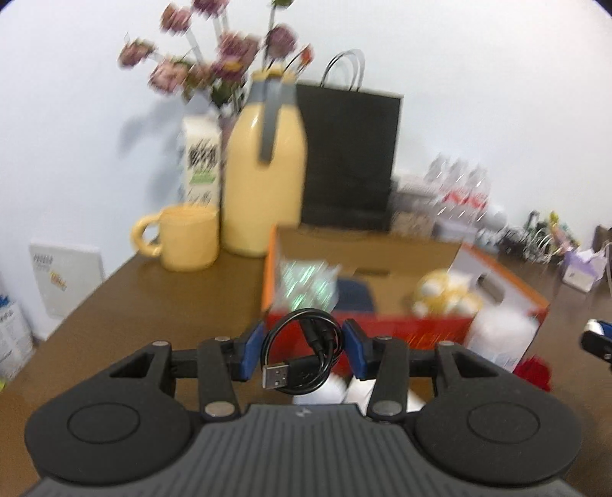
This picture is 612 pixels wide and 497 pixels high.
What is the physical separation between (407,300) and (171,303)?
31.7 cm

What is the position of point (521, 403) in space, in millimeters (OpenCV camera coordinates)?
(54, 37, 49)

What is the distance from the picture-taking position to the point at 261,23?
0.525 meters

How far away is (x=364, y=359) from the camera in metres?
0.105

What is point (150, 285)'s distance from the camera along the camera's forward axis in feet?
1.138

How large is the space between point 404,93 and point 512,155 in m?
0.386

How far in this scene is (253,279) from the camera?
0.396m

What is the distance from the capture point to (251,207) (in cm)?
44.6

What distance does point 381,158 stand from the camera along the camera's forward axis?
0.553 metres

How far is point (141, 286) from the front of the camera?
342mm

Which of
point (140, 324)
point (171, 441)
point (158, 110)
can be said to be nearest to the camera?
point (171, 441)

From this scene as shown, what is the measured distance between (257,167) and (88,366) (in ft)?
1.159

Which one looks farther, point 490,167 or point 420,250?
point 490,167

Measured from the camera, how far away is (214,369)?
79 millimetres

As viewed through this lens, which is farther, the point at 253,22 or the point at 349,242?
the point at 253,22

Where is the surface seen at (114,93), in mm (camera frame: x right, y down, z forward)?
(-528, -453, 569)

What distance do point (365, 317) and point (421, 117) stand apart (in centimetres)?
62.2

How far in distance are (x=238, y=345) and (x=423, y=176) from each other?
0.706 m

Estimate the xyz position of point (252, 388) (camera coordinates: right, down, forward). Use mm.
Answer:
(-44, 112, 220)

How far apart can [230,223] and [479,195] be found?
2.041 feet

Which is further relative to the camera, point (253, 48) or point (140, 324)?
point (253, 48)

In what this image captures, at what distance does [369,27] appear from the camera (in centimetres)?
53.0

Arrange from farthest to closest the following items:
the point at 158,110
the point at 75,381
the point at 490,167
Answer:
1. the point at 490,167
2. the point at 158,110
3. the point at 75,381
